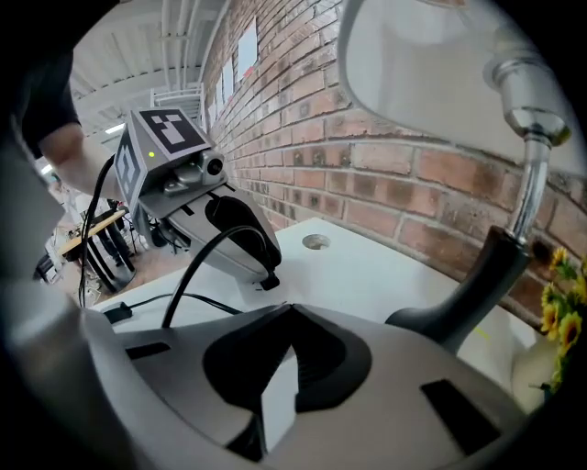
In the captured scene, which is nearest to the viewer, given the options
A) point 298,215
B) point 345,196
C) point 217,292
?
point 217,292

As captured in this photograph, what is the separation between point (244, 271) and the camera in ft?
0.364

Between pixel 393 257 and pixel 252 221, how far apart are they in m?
0.240

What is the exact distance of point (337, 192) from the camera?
0.304m

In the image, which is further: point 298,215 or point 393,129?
point 298,215

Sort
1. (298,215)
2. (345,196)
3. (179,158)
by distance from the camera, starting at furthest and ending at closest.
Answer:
(298,215)
(345,196)
(179,158)

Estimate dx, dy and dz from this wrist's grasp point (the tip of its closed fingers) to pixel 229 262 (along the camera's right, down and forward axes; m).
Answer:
(-0.044, -0.029, -0.001)

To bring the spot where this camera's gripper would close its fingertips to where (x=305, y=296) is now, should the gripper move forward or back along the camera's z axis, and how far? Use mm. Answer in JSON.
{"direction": "forward", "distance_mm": 59}

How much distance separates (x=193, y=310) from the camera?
0.141 m

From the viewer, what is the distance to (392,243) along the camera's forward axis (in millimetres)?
236

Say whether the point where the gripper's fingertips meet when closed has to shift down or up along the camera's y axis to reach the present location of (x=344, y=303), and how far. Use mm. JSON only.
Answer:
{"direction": "down", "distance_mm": 32}

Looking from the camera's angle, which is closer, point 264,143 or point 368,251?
point 368,251

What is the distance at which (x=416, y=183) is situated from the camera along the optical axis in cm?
16.9

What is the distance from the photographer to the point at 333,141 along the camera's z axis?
10.25 inches

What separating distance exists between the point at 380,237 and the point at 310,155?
0.256m

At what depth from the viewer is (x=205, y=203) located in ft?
0.377

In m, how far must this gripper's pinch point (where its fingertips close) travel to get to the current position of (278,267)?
0.110

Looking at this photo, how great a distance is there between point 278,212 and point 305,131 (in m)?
0.316

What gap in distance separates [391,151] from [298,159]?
0.244 meters

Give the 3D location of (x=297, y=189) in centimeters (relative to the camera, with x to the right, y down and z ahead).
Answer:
(1.4, -13.4, 41.1)

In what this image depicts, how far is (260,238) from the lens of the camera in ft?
0.455

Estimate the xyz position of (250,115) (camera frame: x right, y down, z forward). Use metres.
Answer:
(-0.181, -0.505, 0.471)

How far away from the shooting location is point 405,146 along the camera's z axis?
0.161m

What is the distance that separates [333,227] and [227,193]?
0.253 m

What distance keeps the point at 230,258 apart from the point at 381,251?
0.249 m

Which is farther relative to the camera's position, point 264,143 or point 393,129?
point 264,143

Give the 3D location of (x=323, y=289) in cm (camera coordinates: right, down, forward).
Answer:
(4.0, 7.4, 17.3)
